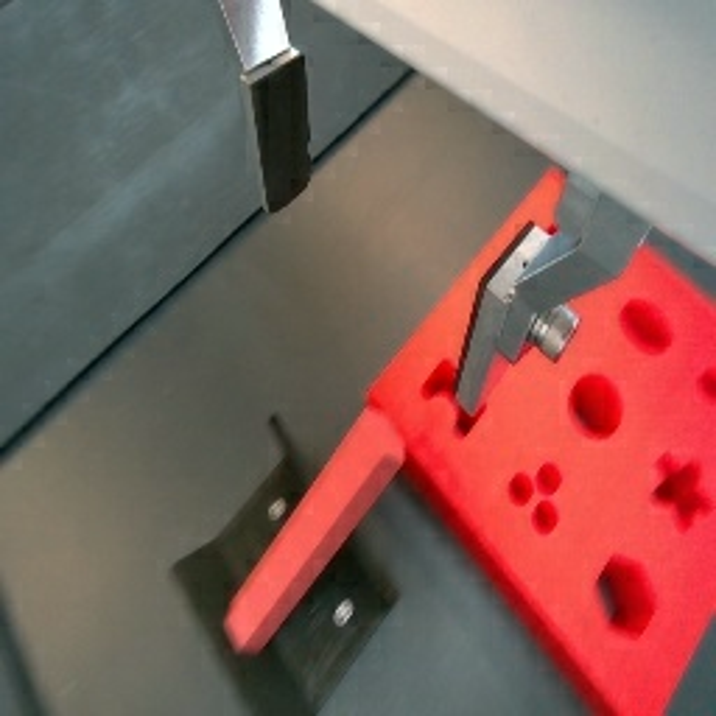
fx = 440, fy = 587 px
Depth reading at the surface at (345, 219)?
Maybe 43.3 centimeters.
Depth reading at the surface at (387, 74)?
Maybe 47.8 centimeters.
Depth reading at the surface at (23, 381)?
Maybe 36.6 centimeters.
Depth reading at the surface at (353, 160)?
Maybe 45.7 centimeters.
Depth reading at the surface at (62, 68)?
Maybe 35.2 centimeters.
